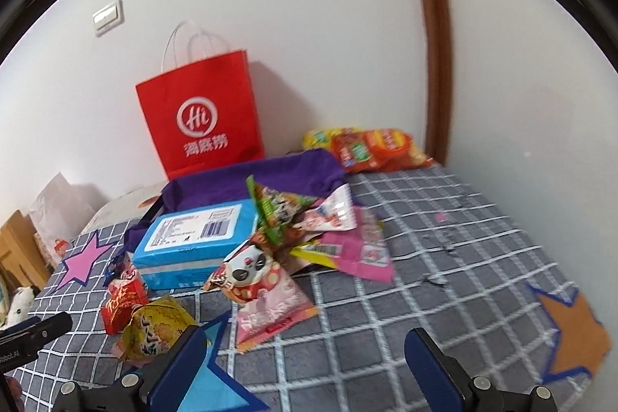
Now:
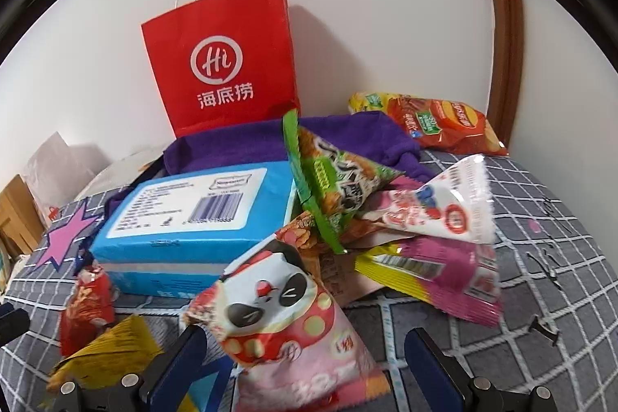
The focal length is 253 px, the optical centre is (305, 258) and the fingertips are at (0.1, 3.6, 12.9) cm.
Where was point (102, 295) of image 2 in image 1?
[138, 291]
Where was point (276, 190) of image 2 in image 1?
[247, 216]
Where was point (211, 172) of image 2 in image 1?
[207, 209]
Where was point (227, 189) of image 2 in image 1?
[220, 218]
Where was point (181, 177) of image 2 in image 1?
[187, 212]
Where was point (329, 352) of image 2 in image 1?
[281, 290]
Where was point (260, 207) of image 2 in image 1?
[239, 226]
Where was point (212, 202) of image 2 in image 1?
[212, 226]
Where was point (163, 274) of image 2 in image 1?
[184, 269]
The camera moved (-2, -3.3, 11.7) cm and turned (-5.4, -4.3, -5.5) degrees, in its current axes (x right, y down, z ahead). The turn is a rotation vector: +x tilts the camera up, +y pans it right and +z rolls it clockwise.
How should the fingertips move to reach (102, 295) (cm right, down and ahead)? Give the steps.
Match in image 1: (138, 291)
Lens distortion: too large to triangulate
Depth: about 15.2 cm
Right of the camera: about -16.3 cm
Down from the camera: about 3.0 cm
From the fingertips = (right, down, depth) - fingertips = (-16.3, 3.0, 15.2) - (0.1, 3.6, 12.9) = (-16.4, -0.6, 2.3) cm
Would the fingertips close on that exact spot? no
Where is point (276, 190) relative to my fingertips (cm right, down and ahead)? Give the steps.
Match in image 1: (247, 216)
Lens distortion: small
Corrected for the turn = (247, 216) rotated by (5.4, 4.3, 5.5) degrees = (271, 187)
Disparity in x = 271 - 276 = -5 px, too small to triangulate
Depth: about 14.4 cm
Right of the camera = (x - centre x) * depth / focal length = (276 - 305) * 14.4 / 253 = -1.7 cm
Down from the camera = (y - centre y) * depth / focal length = (190 - 258) * 14.4 / 253 = -3.9 cm
From the fingertips = (right, down, depth) - fingertips = (-1.7, -3.9, 14.4) - (0.1, 3.6, 12.9) = (-1.8, -7.5, 1.5) cm
Would the fingertips close on that exact spot? no
